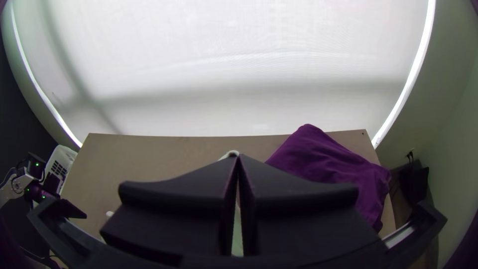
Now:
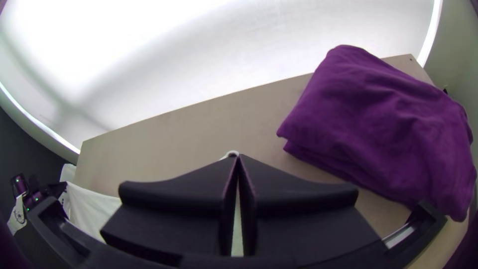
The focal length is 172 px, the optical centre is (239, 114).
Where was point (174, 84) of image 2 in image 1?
[192, 117]
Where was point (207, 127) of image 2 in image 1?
[215, 155]
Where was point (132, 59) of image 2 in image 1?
[168, 91]
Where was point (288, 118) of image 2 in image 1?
[267, 161]
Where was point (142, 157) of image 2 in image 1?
[159, 164]
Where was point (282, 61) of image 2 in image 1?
[271, 121]
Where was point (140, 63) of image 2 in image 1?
[173, 96]
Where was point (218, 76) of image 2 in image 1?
[225, 121]
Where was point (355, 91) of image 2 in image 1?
[305, 154]
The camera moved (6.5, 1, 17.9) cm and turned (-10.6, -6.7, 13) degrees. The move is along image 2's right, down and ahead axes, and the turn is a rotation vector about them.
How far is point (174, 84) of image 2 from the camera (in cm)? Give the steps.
Same point in image 1: (192, 117)
Lens distortion: too large to triangulate
Estimated depth ≈ 40.6 cm
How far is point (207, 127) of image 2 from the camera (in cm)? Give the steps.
Same point in image 1: (215, 155)
Lens distortion: small
With the camera's turn undone = (215, 155) rotated by (10.6, 6.7, -13) degrees = (241, 124)
Shift in x = 241 - 207 = 34 px
Pixels from centre = 241 - 239 = 2 px
Depth = (focal length * move right - pixels from centre * move ahead) / shift = (172 * 6.5 - 2 * 17.9) / 34 = (1118 - 35.8) / 34 = 1082.2 / 34 = 31.8 cm
